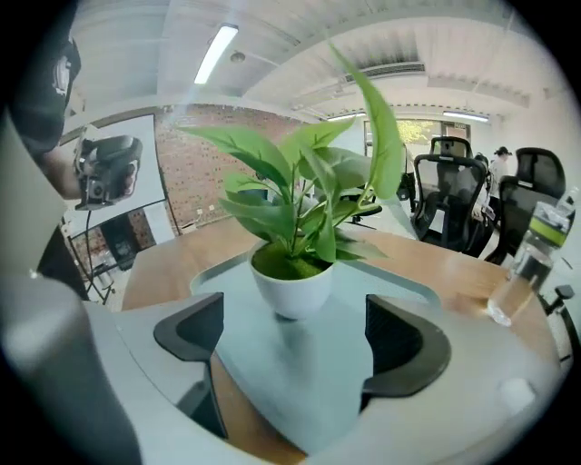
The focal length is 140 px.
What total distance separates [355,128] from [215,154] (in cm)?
459.2

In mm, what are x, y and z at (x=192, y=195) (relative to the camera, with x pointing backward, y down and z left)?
(-2236, -637, 1883)

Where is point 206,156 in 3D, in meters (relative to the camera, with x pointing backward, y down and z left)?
(-2.229, -1.408, 1.641)

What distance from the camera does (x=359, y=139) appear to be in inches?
158.97

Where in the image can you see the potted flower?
(292, 273)

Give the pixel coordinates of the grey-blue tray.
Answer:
(300, 390)

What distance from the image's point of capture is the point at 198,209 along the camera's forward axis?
7.815ft

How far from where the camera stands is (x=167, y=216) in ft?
5.75

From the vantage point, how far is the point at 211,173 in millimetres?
2402

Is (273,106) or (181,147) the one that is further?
(273,106)

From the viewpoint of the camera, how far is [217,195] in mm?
2596

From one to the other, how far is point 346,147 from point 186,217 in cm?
528.5

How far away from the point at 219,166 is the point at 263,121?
1620 mm

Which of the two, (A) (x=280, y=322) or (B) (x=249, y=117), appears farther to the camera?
(B) (x=249, y=117)

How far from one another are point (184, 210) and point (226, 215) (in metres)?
0.88

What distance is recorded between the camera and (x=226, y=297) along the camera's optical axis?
185mm

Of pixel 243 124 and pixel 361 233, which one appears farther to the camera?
pixel 243 124

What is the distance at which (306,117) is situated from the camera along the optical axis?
12.184 ft

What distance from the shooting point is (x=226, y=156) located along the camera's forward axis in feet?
8.22
